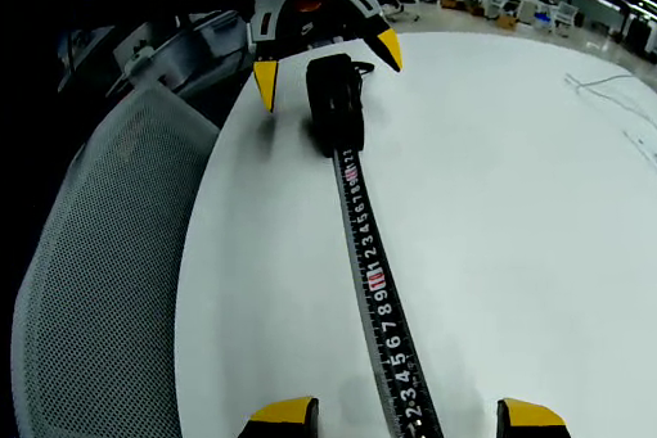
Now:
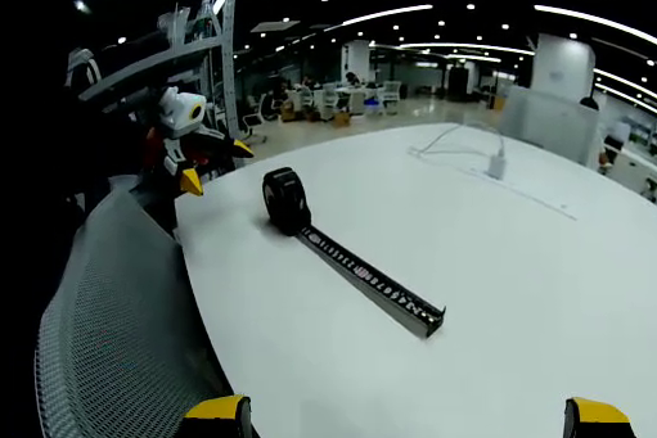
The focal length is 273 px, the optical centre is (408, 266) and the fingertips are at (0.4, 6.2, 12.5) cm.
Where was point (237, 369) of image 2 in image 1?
[185, 352]
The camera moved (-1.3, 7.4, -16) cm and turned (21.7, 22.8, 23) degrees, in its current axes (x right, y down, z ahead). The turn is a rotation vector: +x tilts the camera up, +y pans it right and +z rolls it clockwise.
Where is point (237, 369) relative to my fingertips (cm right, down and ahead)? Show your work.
In image 1: (185, 352)
Lens distortion: too large to triangulate
Depth ≈ 19.1 cm
Right of the camera ≈ -14.9 cm
Down from the camera ≈ 9.0 cm
From the fingertips = (right, down, depth) - fingertips = (-14.9, 9.0, 19.1) - (0.4, 6.2, 12.5) = (-15.3, 2.8, 6.6) cm
Would closing now pinch that exact spot? no
